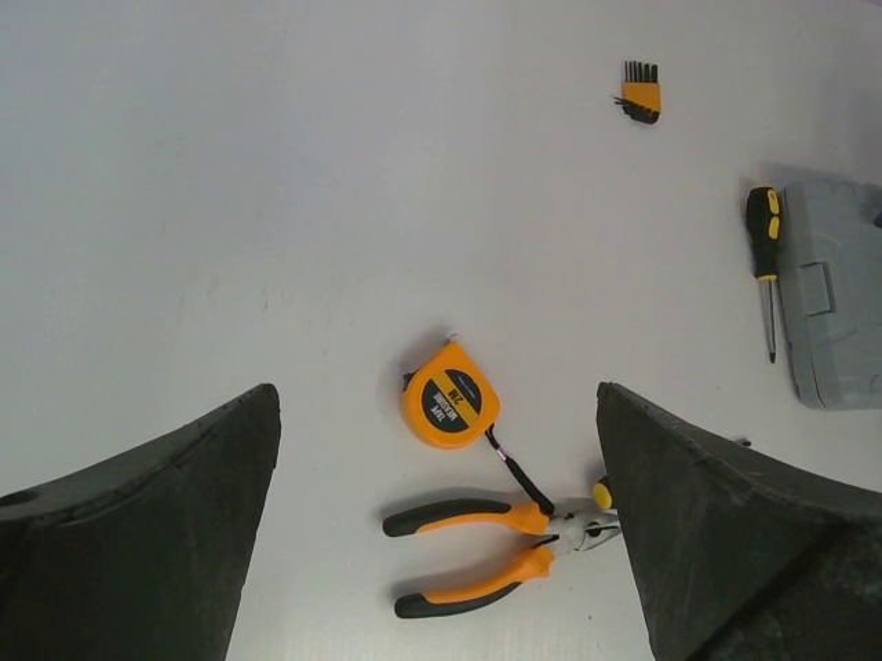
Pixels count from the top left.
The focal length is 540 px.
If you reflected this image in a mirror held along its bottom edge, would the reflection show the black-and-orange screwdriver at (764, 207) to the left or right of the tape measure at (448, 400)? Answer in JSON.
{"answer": "right"}
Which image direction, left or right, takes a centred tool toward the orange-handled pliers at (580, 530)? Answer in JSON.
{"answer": "right"}
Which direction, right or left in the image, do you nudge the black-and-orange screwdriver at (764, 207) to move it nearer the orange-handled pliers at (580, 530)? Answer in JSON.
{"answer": "left"}
